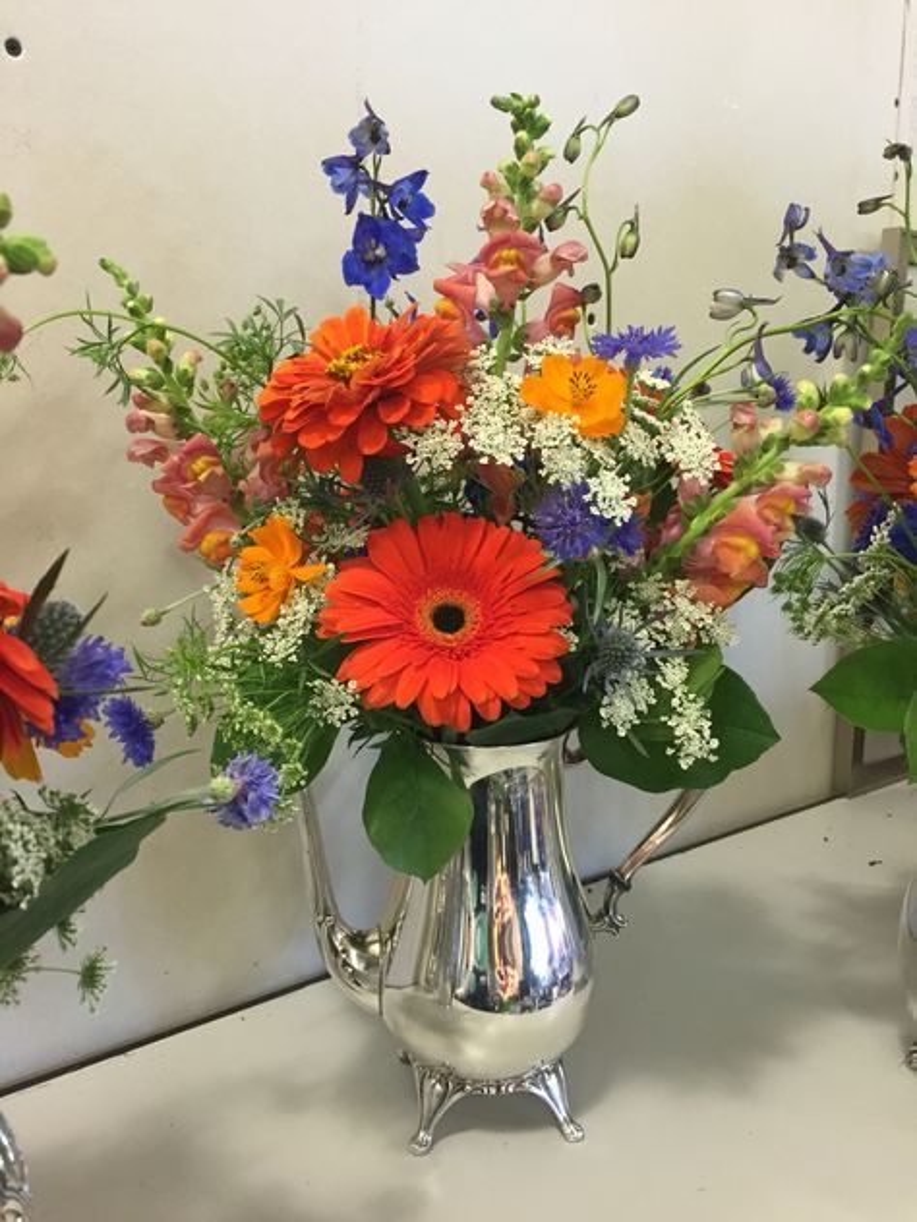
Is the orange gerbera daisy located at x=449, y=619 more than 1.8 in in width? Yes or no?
yes
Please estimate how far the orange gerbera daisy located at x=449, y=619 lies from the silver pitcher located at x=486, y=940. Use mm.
169 mm
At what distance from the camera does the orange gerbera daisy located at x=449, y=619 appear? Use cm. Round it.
75 cm
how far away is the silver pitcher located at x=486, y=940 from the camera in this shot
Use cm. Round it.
82 cm
